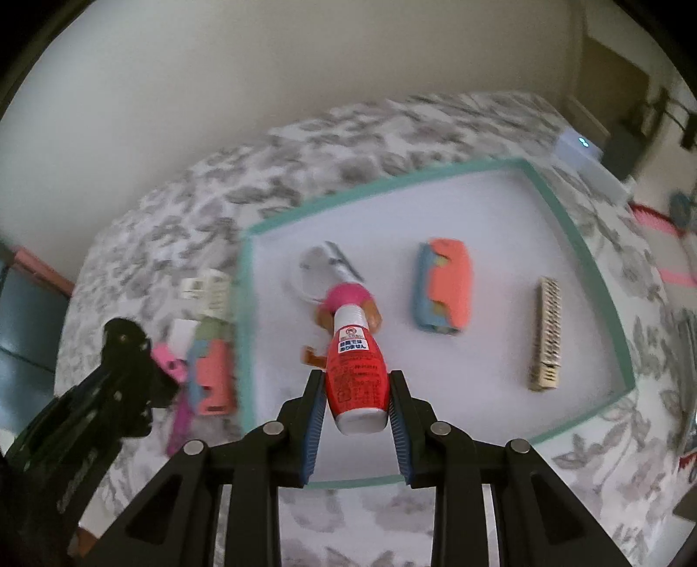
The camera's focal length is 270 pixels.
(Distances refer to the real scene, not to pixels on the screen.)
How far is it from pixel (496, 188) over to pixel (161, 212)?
about 55.6cm
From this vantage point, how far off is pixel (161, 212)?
about 40.6cm
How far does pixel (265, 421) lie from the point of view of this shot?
about 20.0cm
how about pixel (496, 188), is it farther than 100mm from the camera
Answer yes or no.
yes
